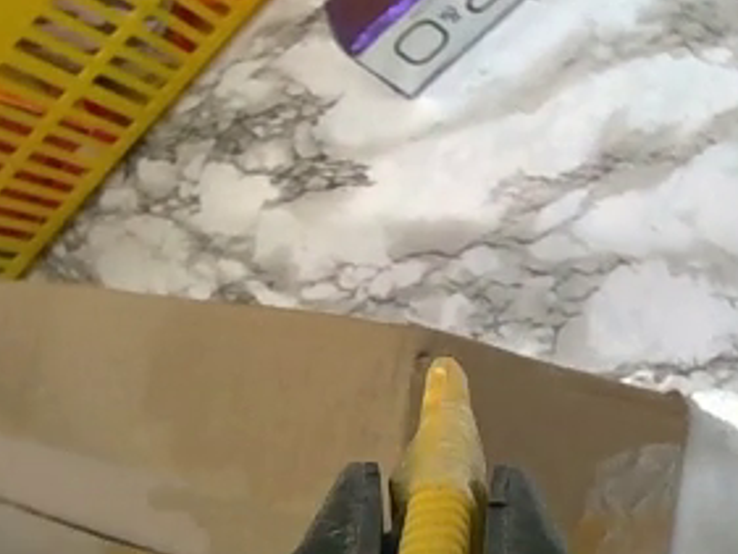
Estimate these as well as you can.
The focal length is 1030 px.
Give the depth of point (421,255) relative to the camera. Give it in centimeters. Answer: 49.6 centimeters
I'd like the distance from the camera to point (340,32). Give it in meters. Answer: 0.495 meters
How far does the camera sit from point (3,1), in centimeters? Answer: 52.3 centimeters
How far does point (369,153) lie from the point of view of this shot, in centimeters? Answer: 53.3 centimeters
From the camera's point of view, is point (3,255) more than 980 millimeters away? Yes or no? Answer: No
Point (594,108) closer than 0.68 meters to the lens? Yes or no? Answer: Yes
